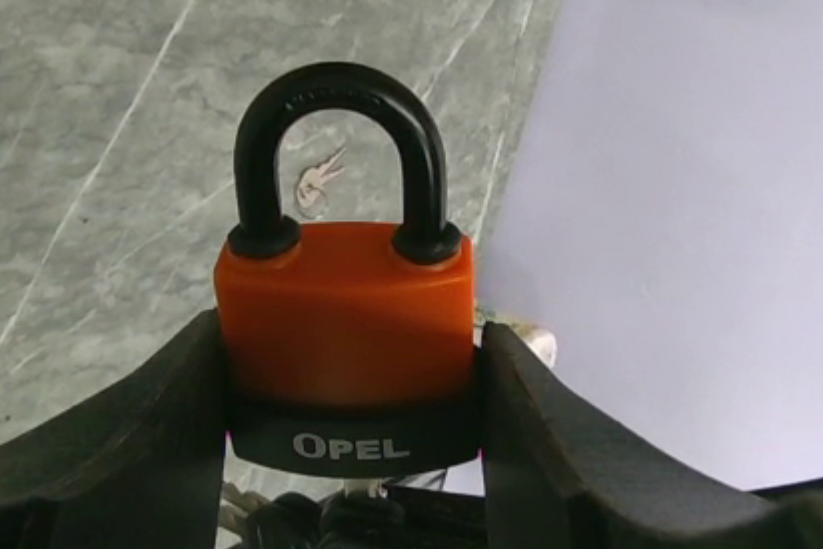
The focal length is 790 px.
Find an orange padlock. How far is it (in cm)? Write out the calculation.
Position in the image: (346, 316)
Endpoints: (216, 273), (472, 265)
Span in the image = √((472 - 216)² + (273 - 265)²) = 256 px
Real span ≈ 3.9 cm
Distance = focal length · real span / span in the image = 790 · 3.9 / 256 = 12.0 cm
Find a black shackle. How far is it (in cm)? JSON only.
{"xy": [332, 86], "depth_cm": 10.9}
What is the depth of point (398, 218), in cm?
56.9
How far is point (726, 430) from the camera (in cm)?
66.6
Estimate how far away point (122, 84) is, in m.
0.34
